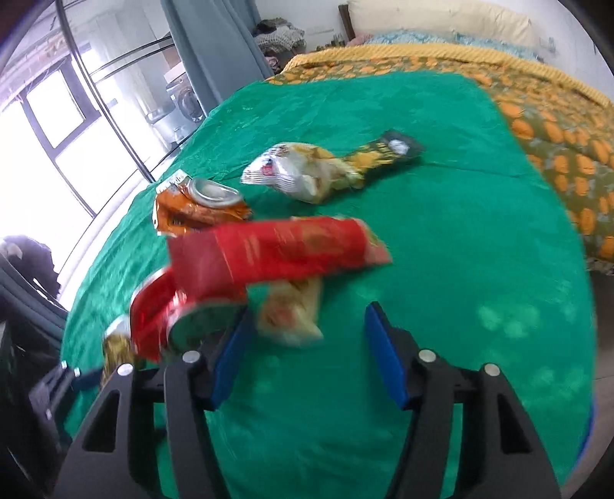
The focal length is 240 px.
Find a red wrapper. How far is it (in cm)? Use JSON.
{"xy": [214, 260], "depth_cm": 9.8}
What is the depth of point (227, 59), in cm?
121.4
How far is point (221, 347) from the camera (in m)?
0.082
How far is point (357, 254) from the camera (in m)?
0.139
